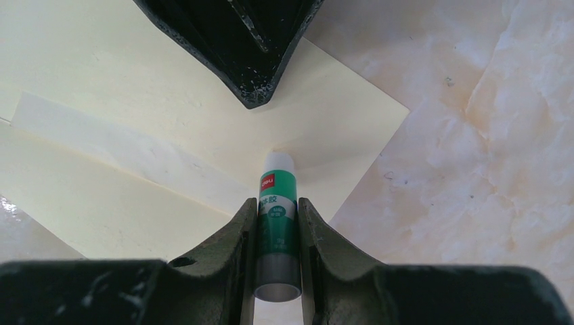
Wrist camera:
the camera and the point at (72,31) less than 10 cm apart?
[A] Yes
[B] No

B

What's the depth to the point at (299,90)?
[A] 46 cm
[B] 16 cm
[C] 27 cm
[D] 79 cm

B

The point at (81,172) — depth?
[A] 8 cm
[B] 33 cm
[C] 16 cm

C

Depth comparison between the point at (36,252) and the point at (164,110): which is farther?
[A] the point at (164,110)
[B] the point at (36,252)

B

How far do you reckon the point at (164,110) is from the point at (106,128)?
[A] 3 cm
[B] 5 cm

A

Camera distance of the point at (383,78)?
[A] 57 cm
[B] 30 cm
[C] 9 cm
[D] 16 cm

D

